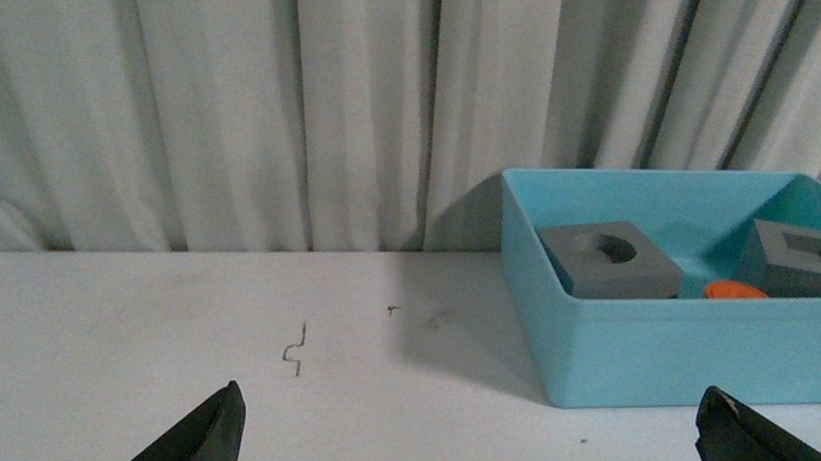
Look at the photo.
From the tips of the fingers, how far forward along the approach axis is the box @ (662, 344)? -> I'd say 23 cm.
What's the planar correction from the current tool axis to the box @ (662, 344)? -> Move the gripper 16 cm to the right and 16 cm down.
